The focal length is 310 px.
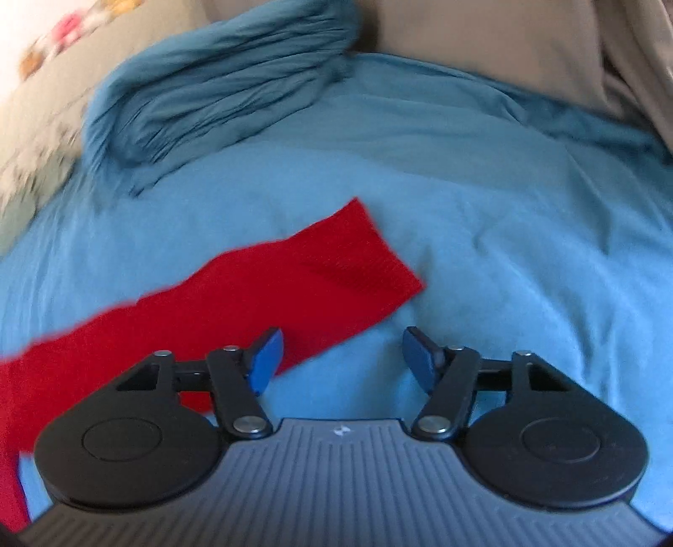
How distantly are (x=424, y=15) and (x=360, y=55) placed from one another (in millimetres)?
142

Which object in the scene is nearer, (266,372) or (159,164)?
(266,372)

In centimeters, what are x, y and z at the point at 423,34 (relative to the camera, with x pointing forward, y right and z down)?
(33.8, 11.5, -32.9)

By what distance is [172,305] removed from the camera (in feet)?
0.57

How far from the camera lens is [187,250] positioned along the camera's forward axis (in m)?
0.22

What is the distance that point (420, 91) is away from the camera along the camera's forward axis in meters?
0.32

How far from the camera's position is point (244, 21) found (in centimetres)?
31.3

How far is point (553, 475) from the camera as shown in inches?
1.46

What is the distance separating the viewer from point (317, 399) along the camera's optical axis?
11.8 cm

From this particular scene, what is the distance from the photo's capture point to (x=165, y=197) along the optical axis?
0.30 meters

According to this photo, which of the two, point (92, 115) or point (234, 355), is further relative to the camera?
point (92, 115)

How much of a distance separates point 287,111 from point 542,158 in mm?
333

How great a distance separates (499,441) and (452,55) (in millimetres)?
432

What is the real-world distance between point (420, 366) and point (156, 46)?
0.46 meters

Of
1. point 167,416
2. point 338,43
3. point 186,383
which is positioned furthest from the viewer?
point 338,43

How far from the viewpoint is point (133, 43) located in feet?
2.95

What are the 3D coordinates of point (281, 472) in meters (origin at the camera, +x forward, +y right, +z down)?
(0.045, -0.010, 0.035)

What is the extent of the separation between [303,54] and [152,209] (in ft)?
1.04

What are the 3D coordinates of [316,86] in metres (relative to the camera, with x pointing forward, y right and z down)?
(0.407, -0.038, -0.270)

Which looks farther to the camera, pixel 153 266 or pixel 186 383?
pixel 153 266

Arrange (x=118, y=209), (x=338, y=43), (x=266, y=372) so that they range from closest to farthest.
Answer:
(x=266, y=372) < (x=118, y=209) < (x=338, y=43)

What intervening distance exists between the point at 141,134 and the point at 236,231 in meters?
0.23

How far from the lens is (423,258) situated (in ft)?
0.52
